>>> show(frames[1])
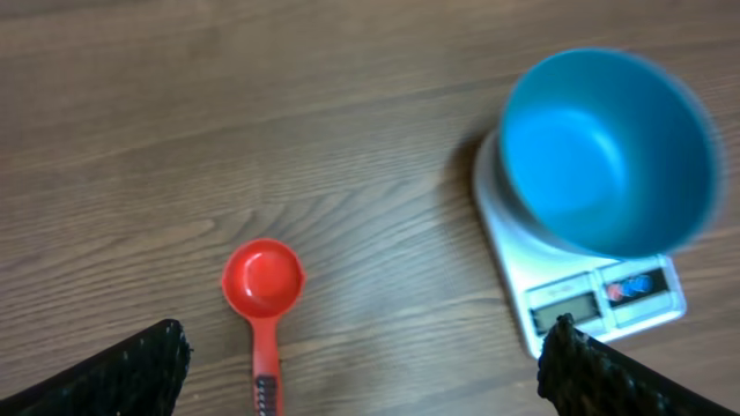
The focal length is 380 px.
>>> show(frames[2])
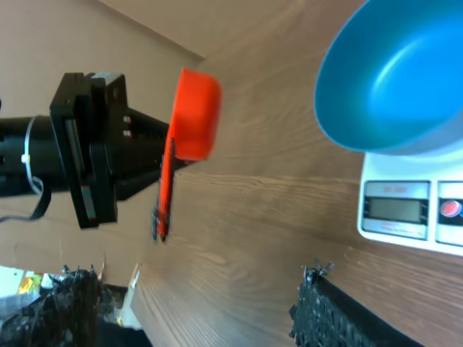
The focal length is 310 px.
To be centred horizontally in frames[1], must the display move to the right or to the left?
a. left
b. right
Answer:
a. left
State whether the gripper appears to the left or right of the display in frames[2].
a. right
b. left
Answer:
b. left
